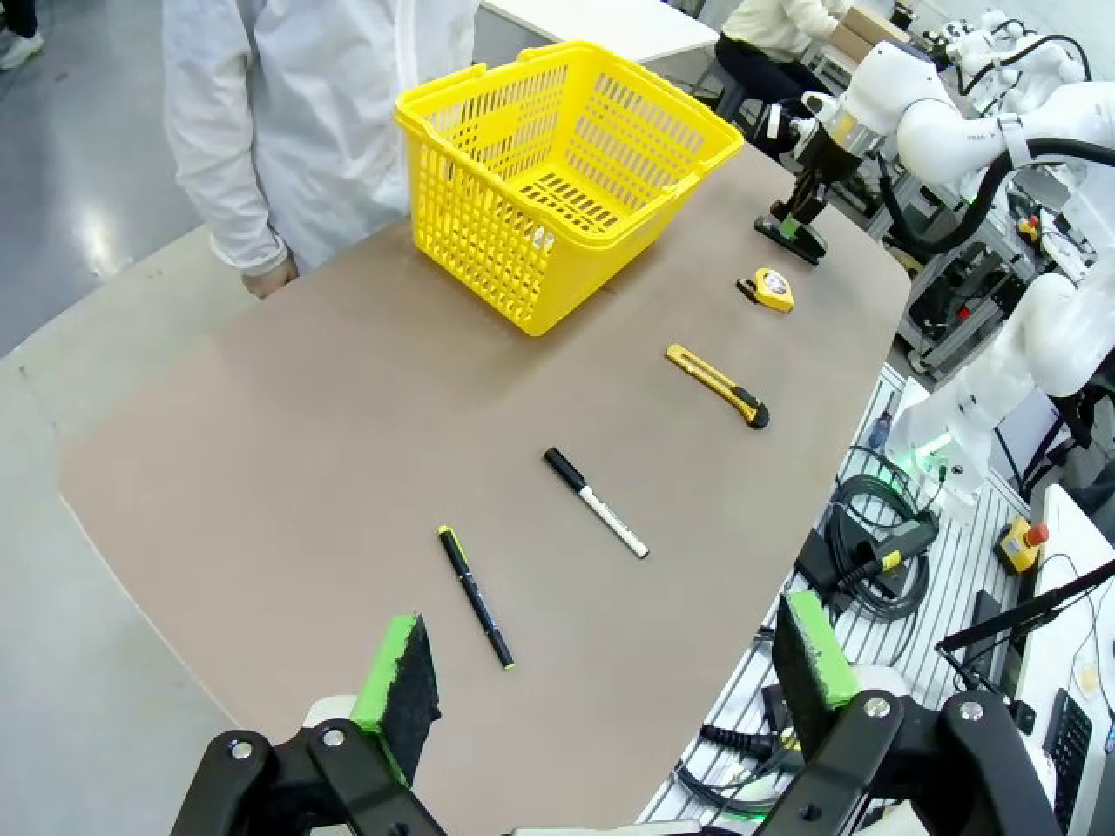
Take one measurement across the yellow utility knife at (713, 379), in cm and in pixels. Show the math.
True span ≈ 14.6 cm
Endpoints: (672, 345), (767, 424)
Span in pixels = √((767 − 672)² + (424 − 345)²) = 124 px
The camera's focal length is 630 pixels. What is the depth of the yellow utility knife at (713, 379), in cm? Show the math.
Distance from the camera = focal length × true span / span in pixels = 630 × 14.6 / 124 = 74.2 cm
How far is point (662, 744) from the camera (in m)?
0.508
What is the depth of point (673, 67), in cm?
268.5
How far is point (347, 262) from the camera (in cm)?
65.0
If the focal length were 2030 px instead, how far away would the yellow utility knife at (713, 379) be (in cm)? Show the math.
Distance from the camera = focal length × true span / span in pixels = 2030 × 14.6 / 124 = 239.0 cm
